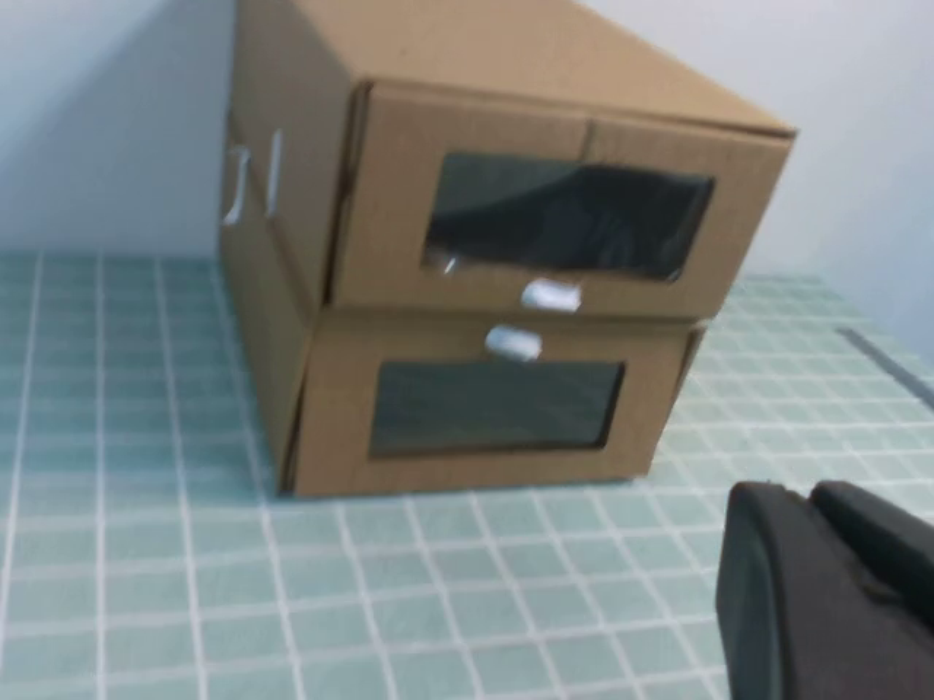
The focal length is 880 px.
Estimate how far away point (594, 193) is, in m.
0.504
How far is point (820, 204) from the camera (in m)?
1.008
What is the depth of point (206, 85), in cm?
71.4
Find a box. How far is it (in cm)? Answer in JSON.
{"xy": [458, 153], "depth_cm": 46.1}
